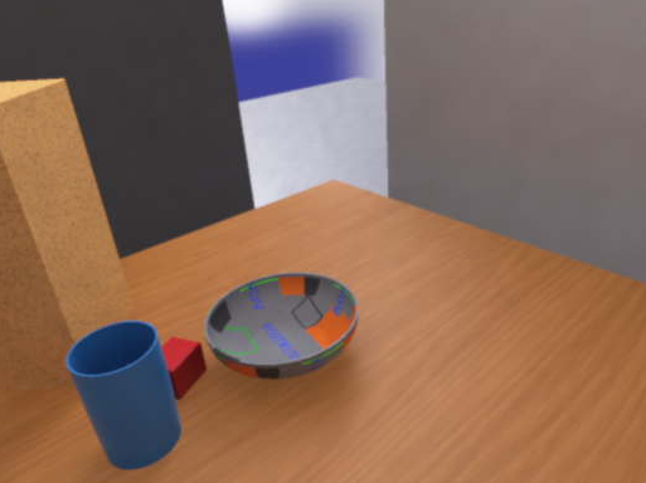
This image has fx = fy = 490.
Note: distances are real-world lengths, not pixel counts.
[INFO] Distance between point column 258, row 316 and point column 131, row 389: 6.2 inches
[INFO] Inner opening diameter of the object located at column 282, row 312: 4.7 inches
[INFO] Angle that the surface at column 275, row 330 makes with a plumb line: 89°
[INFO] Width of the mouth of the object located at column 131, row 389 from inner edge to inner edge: 1.9 inches
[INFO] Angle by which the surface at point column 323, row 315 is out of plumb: 56°
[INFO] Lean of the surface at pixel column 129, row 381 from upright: 0°
